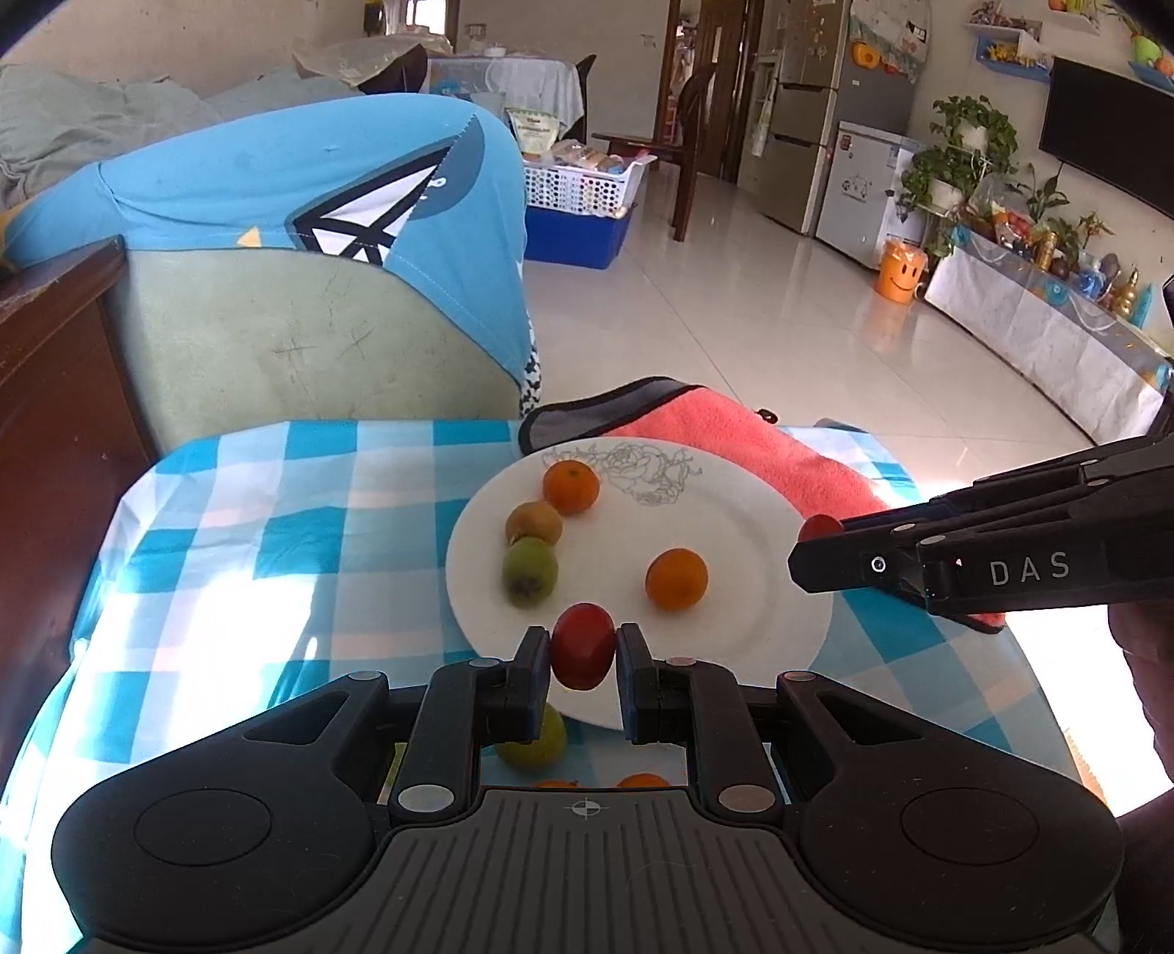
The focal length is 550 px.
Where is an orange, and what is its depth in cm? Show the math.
Location: (674, 584)
Edges: (653, 603), (700, 557)
Size in pixels = √((700 - 653)² + (603 - 557)²) = 66 px
True size ≈ 3.1 cm
Distance from the camera = focal length × true size / size in pixels = 550 × 3.1 / 66 = 25.8 cm
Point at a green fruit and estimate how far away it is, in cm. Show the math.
Location: (532, 568)
Edges: (530, 537), (530, 607)
Size in pixels = 607 - 537 = 70 px
True size ≈ 3.4 cm
Distance from the camera = focal length × true size / size in pixels = 550 × 3.4 / 70 = 26.7 cm
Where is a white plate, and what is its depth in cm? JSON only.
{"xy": [666, 494], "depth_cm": 33.6}
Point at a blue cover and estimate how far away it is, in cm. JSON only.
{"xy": [413, 187], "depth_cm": 28.4}
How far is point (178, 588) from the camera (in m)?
0.254
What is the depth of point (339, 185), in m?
0.270
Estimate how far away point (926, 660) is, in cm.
26.2
